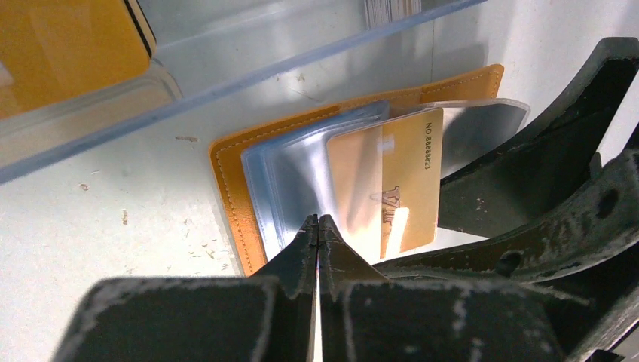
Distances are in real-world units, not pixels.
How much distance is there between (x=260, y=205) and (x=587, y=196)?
112 mm

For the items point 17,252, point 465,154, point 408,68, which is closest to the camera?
point 17,252

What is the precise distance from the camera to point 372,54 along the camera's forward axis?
13.9cm

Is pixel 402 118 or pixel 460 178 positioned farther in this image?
pixel 460 178

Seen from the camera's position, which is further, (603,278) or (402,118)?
(402,118)

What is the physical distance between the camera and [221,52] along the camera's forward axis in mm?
109

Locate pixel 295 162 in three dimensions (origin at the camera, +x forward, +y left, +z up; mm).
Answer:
(137, 11, 8)

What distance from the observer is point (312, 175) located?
142mm

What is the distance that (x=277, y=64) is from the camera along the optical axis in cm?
12.1

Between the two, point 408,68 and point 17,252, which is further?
point 408,68

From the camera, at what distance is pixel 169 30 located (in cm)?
9.9

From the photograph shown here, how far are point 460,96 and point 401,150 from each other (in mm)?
56

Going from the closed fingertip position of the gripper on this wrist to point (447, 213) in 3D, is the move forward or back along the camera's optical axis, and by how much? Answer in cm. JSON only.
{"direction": "forward", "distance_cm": 2.9}

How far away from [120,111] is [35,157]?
2.7 cm

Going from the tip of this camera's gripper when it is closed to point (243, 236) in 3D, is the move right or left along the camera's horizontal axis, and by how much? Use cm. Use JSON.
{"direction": "left", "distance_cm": 3.4}

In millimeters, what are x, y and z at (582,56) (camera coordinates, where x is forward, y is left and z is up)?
(225, -183, 88)

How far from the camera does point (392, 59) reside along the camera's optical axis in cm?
14.6

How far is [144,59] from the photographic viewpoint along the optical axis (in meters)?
0.065

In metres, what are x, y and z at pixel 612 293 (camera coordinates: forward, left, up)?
(0.081, -0.073, -0.028)

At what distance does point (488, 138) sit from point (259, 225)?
0.421 ft

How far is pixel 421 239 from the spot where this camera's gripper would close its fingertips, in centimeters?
6.6

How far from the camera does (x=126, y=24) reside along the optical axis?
0.061m

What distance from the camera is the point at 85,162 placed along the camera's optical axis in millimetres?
104

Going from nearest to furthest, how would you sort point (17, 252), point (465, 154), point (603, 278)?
1. point (603, 278)
2. point (17, 252)
3. point (465, 154)

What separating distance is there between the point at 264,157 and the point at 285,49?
0.138 feet

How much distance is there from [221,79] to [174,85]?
1.6 cm

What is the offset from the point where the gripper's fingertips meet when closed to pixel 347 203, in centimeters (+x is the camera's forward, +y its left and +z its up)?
(0.4, -1.3, 0.9)
